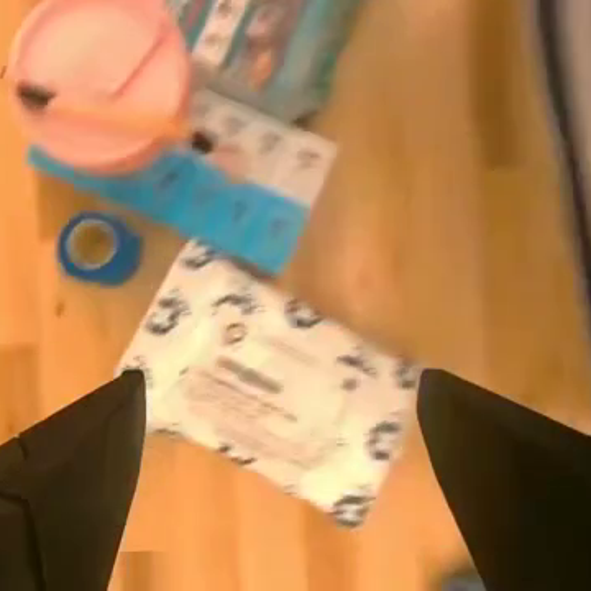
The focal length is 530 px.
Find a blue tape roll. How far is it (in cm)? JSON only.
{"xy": [97, 243], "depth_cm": 34.0}
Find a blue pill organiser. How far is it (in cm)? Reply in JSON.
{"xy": [233, 214], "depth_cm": 34.3}
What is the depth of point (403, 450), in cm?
36.9
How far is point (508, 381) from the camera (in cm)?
36.5
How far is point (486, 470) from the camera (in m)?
0.083
